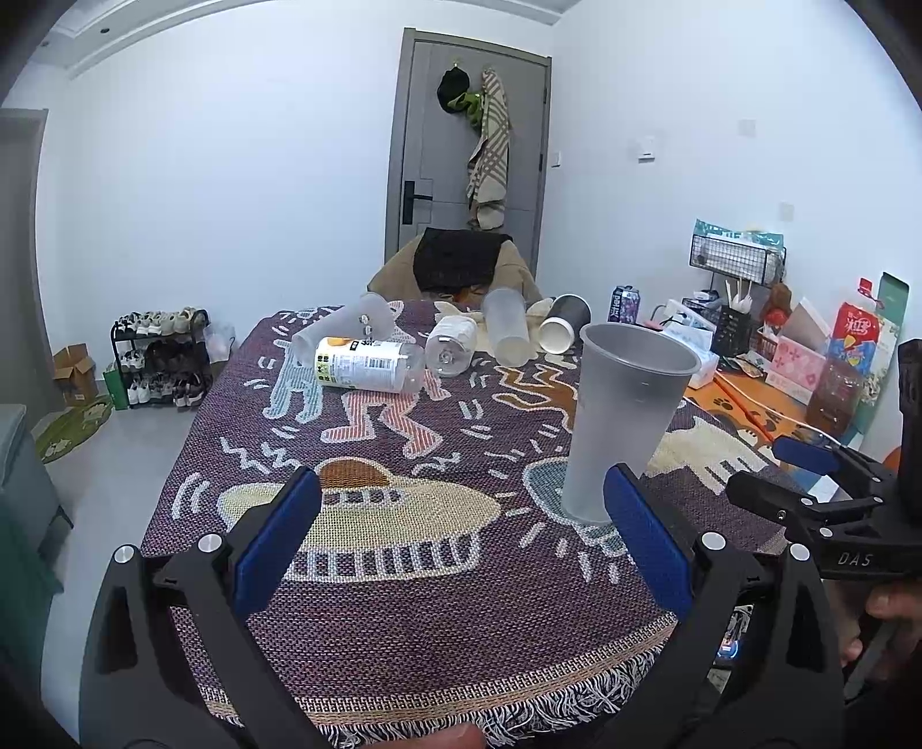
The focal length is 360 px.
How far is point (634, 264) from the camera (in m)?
1.281
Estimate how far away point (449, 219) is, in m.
1.813
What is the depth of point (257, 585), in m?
0.062
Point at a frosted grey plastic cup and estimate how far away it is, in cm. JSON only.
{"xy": [635, 375], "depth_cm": 18.8}
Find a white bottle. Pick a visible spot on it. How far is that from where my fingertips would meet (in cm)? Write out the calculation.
Where the fingertips would meet: at (460, 461), depth ≈ 13.1 cm
White bottle: at (453, 341), depth ≈ 47.1 cm
Ahead = object depth − fingertip depth = 47.1 − 13.1 = 34.0 cm
Right of the fingertips ≈ -1.0 cm
Down from the fingertips ≈ -7.1 cm
Total distance = √(ahead² + right² + down²) = √(34.0² + (-1.0)² + (-7.1)²) = 34.7 cm
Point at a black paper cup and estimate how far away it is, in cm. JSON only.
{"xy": [571, 313], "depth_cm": 62.6}
